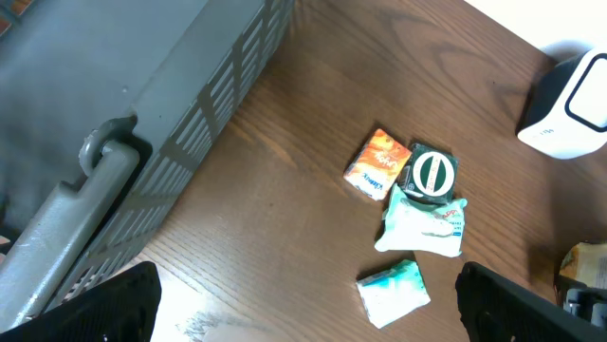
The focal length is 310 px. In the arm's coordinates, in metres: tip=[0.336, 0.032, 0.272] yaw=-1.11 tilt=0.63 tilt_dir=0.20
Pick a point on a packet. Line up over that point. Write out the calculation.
Packet: at (424, 226)
Going straight down, the gripper lands at: (260, 234)
Gap right in the image ≈ 0.190 m
Gap up in the image ≈ 0.013 m
Image right, in the arm's axes = (cos(yaw), sin(yaw)) = (cos(-1.11), sin(-1.11)) = (0.445, -0.896)
Image up, in the arm's axes = (-sin(yaw), cos(yaw)) = (0.896, 0.445)
Move = gap right × image right + gap up × image up = 0.190 × (0.445, -0.896) + 0.013 × (0.896, 0.445) = (0.096, -0.164) m
Target = tip + move = (0.336, 0.032) + (0.096, -0.164) = (0.432, -0.132) m
Length of the move = √(0.096² + (-0.164)²) = 0.190 m
Already lined up (within 0.02 m)? 0.190 ≥ 0.02, so no
